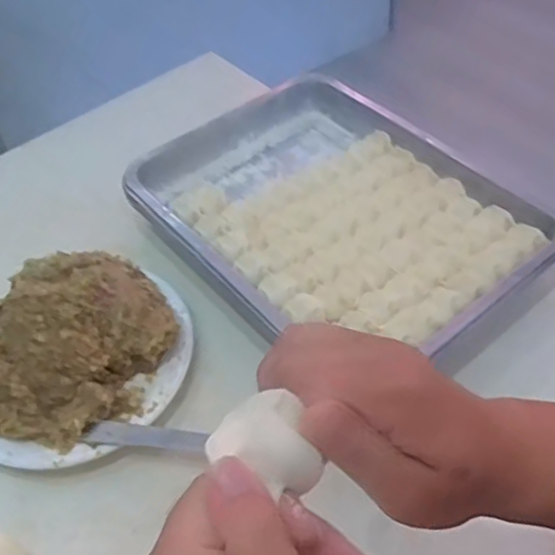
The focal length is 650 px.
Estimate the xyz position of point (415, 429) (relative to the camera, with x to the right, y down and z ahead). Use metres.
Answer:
(0.051, 0.056, 0.238)

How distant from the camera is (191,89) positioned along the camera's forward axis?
887 mm

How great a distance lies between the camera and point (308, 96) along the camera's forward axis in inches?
31.46

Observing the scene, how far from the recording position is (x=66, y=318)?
1.821ft

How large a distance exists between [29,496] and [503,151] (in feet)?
5.657

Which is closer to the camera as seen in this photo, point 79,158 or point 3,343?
point 3,343

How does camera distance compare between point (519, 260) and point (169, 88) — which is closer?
point (519, 260)

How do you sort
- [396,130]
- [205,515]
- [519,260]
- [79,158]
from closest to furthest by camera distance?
[205,515]
[519,260]
[396,130]
[79,158]

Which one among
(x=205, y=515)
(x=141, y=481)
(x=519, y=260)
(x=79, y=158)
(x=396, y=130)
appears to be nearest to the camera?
(x=205, y=515)

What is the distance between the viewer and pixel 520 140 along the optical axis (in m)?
1.903

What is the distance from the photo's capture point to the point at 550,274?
1.995ft

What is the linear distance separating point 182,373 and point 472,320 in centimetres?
25.8

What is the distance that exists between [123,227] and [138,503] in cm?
35.3

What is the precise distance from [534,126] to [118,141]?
4.761 feet

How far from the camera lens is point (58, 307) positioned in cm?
55.6

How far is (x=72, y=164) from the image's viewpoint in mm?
836

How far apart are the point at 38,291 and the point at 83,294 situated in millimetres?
36

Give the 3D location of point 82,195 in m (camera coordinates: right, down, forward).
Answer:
(-0.240, -0.100, 0.805)

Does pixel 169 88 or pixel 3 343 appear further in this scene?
pixel 169 88

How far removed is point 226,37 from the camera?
220.8cm

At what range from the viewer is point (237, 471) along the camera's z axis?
21.5cm

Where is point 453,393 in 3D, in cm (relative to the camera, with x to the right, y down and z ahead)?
(7.2, 4.8, 26.5)

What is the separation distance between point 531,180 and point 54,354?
1.687 metres
